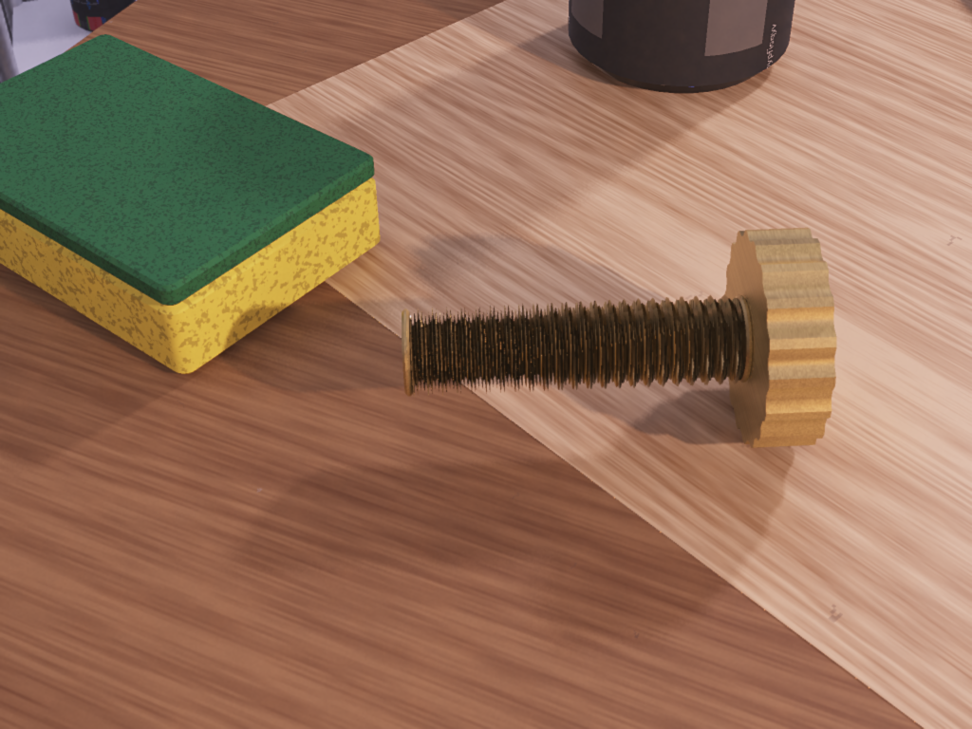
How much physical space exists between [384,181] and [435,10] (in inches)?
4.11

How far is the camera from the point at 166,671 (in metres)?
0.270

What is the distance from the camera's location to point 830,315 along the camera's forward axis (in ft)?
0.925

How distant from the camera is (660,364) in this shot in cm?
29.9

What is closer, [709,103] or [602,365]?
[602,365]

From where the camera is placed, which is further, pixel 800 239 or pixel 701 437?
pixel 701 437

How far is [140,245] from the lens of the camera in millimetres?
327

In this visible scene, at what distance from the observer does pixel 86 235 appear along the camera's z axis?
33.0 cm

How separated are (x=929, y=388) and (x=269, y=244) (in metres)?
0.161

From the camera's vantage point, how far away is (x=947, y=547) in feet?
0.950

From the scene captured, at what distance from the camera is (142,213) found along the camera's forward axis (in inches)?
13.26

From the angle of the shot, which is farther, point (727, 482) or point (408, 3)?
point (408, 3)

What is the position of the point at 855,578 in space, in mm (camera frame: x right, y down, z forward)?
(76, 44, 284)

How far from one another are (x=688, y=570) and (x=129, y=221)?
0.157 m

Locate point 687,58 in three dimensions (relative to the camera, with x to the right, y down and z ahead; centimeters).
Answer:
(6.0, -9.2, 41.4)

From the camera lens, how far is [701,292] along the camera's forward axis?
0.355 m

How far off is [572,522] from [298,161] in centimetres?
12.2
